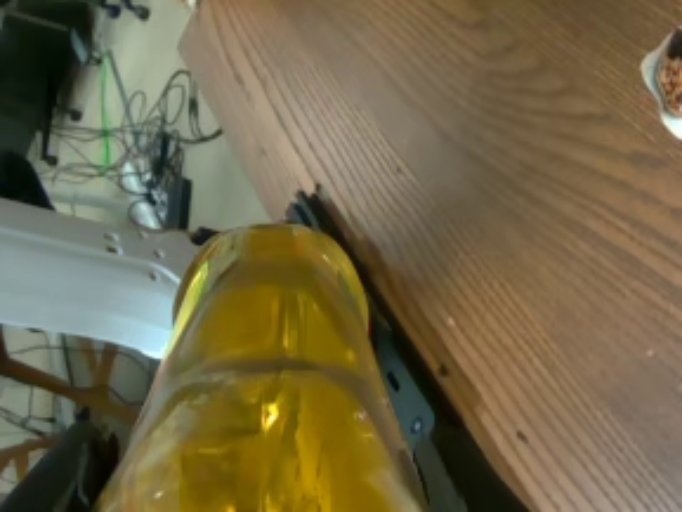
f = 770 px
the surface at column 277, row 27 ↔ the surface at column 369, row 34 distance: 16.3 centimetres.
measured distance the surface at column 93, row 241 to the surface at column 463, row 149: 26.9 centimetres.
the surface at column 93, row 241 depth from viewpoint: 40.6 centimetres.
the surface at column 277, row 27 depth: 77.8 centimetres.
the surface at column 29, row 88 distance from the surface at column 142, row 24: 67.5 centimetres.
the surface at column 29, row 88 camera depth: 342.4 centimetres.
